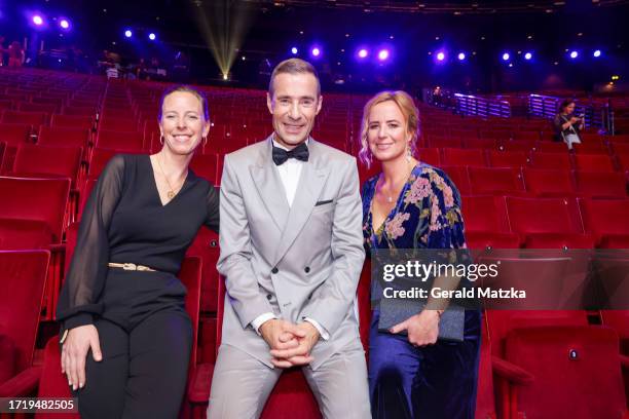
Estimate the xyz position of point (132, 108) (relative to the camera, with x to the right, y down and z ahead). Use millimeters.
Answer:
(-2273, -1262, 5305)

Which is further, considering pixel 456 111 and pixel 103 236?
pixel 456 111

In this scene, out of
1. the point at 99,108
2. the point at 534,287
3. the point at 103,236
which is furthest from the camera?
the point at 99,108

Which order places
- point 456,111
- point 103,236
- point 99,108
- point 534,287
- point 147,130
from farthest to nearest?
1. point 456,111
2. point 99,108
3. point 147,130
4. point 534,287
5. point 103,236

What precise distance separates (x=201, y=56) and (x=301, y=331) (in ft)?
45.3

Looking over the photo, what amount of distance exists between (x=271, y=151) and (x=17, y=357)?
902mm

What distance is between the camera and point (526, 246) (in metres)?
2.10

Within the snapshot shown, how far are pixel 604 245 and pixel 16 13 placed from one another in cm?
1462

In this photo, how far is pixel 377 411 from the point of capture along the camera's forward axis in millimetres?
1105

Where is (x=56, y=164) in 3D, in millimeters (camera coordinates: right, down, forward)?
(-1579, -273, 2600)

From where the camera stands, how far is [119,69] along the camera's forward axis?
11.1 m

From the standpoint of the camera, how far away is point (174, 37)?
13.0m

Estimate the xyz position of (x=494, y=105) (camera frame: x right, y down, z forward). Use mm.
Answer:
(4009, -2318, 9461)

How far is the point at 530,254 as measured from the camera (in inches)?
64.1

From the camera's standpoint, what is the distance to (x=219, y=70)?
13.5 m

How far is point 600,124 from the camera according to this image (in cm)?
706

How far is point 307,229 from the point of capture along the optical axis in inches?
47.1

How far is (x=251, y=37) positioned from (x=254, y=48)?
1.10 feet

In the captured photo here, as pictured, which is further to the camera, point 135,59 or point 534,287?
point 135,59

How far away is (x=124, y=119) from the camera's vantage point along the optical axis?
4156 mm

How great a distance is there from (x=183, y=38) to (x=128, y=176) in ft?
43.4

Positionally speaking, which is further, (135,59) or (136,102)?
(135,59)

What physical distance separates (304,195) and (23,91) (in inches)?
231
